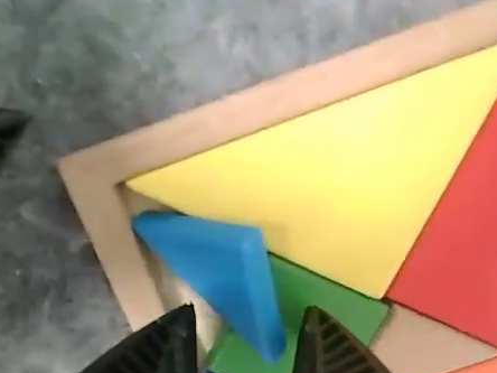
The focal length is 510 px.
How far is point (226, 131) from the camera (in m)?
0.119
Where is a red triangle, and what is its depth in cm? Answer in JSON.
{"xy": [495, 231], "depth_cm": 12.6}
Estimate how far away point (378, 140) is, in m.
0.119
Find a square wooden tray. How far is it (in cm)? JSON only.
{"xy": [93, 187], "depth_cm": 12.2}
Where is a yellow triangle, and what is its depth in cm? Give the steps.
Position in the image: (338, 187)
Opposite edges: (326, 108), (390, 283)
Apparent span = √((390 − 326)² + (283 − 108)²) = 186 px
Real span ≈ 4.6 cm
Distance = focal length × real span ÷ apparent span = 510 × 4.6 ÷ 186 = 12.6 cm
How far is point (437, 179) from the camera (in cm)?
12.2
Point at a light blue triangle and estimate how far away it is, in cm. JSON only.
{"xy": [216, 269], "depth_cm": 11.8}
